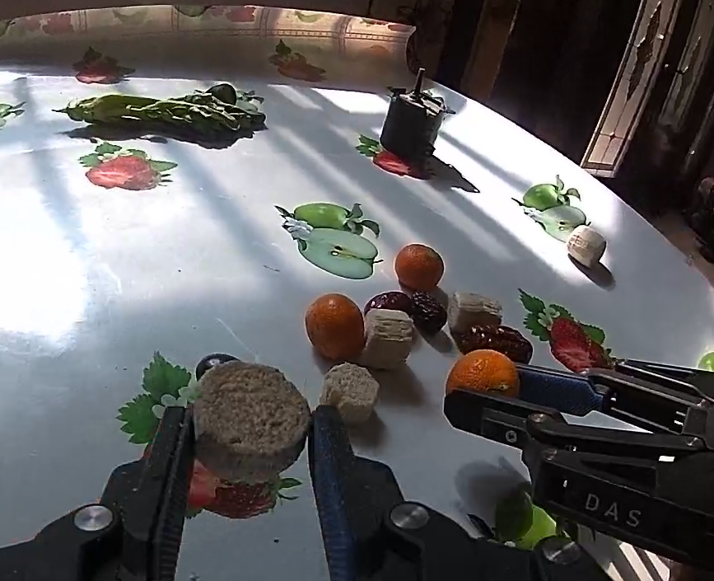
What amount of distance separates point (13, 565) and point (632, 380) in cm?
24.3

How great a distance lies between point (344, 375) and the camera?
0.24m

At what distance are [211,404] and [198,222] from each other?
0.788 feet

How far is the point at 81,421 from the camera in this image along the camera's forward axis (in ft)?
0.65

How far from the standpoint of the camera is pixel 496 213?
470 millimetres

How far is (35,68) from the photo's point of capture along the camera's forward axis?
0.49 meters

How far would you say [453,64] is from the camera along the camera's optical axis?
4.795 feet

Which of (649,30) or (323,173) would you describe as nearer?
(323,173)

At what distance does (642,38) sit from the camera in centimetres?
221.2

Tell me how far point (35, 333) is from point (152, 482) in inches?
7.59

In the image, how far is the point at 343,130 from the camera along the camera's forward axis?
527 mm

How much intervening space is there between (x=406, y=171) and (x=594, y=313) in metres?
0.22

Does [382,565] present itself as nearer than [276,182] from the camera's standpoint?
Yes

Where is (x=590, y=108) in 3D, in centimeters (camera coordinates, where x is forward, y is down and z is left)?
(233.8, -92.1, -126.7)

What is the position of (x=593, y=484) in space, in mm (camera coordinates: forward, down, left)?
(142, 61, -79)

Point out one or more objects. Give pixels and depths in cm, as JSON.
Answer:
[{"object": "round beige chunk", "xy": [252, 404], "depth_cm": 11.9}]

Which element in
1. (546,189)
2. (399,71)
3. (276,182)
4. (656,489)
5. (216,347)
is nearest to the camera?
(656,489)

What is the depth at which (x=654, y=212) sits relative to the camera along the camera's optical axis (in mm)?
3060
